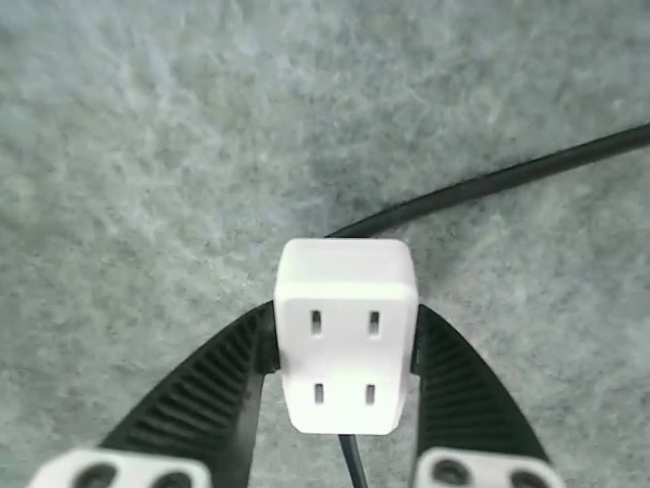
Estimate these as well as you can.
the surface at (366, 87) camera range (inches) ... 4
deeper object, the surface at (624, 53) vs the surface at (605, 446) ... surface at (605, 446)
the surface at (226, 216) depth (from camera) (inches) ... 5
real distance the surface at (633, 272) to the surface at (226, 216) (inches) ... 5
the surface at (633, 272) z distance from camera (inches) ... 5
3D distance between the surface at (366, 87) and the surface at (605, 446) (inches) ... 7
